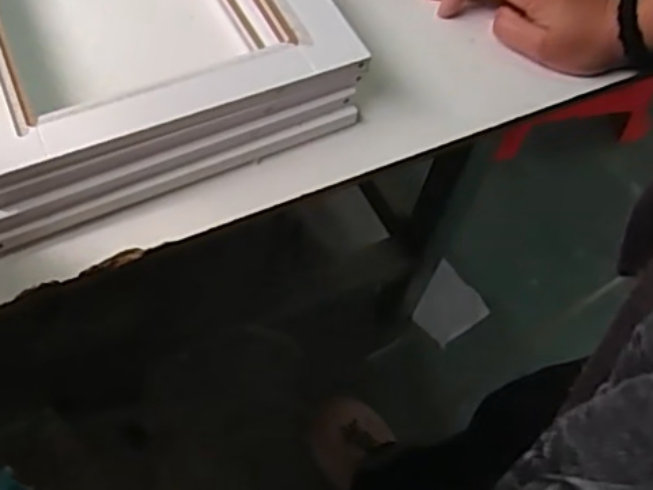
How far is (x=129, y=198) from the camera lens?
480 mm

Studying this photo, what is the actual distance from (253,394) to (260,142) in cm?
67.7

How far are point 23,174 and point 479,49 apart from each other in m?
0.343

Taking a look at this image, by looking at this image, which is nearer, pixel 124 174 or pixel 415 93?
pixel 124 174

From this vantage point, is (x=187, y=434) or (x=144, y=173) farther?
(x=187, y=434)

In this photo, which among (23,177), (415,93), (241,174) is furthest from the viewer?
(415,93)

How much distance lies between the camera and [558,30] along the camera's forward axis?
1.836ft

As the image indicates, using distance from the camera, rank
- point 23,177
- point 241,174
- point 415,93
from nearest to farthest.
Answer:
point 23,177 < point 241,174 < point 415,93

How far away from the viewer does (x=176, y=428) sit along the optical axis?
3.690 feet

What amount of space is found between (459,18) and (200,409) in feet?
2.347

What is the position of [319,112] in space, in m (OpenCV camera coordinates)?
(-0.005, -0.088, 0.517)

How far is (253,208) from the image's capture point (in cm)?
49.7

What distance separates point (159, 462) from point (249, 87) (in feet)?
2.562

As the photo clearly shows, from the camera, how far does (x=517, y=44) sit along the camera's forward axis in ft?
1.892

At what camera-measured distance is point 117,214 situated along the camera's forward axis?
1.568 ft

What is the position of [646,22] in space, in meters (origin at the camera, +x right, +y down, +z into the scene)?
(0.210, -0.149, 0.543)

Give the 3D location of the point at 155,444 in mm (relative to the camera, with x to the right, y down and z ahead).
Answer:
(-246, 284, 1125)

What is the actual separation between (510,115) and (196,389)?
69.8cm

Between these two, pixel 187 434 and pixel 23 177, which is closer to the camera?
pixel 23 177

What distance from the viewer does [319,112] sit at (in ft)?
1.697

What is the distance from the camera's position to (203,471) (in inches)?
44.22

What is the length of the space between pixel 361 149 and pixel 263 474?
712mm

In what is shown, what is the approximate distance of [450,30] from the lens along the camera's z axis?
1.970 feet
